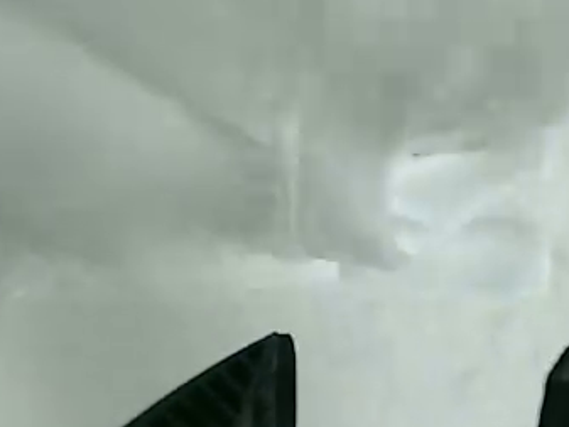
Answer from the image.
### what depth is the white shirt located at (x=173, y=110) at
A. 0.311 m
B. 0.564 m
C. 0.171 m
C.

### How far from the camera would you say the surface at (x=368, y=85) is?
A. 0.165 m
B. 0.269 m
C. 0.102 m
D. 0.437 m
A.

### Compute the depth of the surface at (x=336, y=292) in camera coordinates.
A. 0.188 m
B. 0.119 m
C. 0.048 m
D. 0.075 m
A.

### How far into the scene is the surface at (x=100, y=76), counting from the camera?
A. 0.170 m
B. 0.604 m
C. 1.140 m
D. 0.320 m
A.

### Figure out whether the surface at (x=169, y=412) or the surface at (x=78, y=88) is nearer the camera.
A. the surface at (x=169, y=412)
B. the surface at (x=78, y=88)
A.

